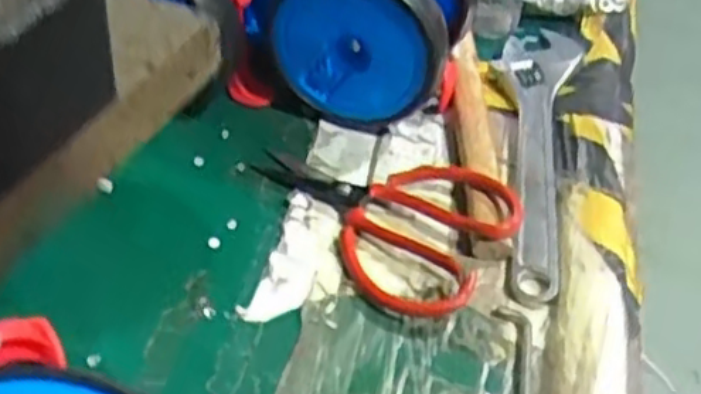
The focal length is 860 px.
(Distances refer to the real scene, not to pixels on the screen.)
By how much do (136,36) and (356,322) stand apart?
0.376 metres

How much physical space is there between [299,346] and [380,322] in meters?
0.053

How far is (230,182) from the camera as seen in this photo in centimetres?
61.7

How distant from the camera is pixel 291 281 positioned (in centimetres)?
54.8

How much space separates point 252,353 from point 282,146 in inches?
7.31

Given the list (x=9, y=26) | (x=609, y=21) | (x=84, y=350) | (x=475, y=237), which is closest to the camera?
(x=9, y=26)

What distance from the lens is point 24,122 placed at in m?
0.134

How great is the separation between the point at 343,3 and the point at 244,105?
0.134 m

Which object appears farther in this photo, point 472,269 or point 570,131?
point 570,131

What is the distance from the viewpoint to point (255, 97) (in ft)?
2.230

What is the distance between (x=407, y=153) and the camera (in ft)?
2.135

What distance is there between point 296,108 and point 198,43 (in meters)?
0.493

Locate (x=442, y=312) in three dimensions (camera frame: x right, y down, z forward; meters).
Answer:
(0.055, 0.069, 0.525)

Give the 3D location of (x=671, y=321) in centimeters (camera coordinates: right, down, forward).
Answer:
(54.7, 21.1, 150.1)

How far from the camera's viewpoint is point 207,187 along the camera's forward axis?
0.610m

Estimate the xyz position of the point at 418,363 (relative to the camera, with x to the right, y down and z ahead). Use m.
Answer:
(0.040, 0.098, 0.513)

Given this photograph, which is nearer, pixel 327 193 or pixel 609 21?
pixel 327 193

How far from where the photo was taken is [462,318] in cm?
53.9

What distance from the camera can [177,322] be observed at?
0.523m

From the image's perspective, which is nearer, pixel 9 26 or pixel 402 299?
pixel 9 26

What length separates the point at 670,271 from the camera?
1521mm

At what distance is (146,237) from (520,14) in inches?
15.88

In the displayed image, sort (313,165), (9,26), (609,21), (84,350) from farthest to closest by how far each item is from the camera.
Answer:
(609,21), (313,165), (84,350), (9,26)
